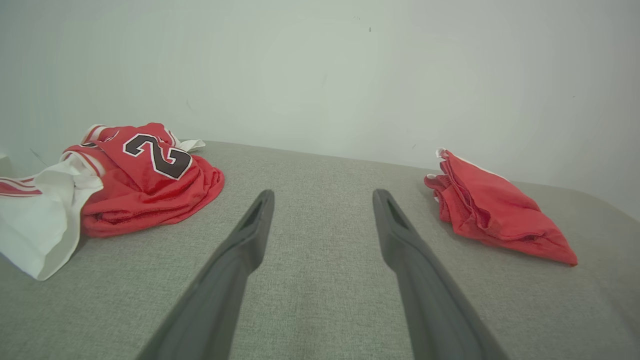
The distance between the lens and the spot at (572, 126) is 630 mm.
The additional distance from the camera to the spot at (499, 95), beyond the spot at (306, 182), is 223 mm.
From the viewpoint of this photo, the spot at (531, 347) is 205 mm away.
Of the spot at (587, 253) and the spot at (151, 294), the one sitting further away is the spot at (587, 253).
In camera coordinates, the spot at (279, 237) has a depth of 266 mm.
The spot at (279, 237) and the spot at (531, 347) sit about 257 mm from each other.
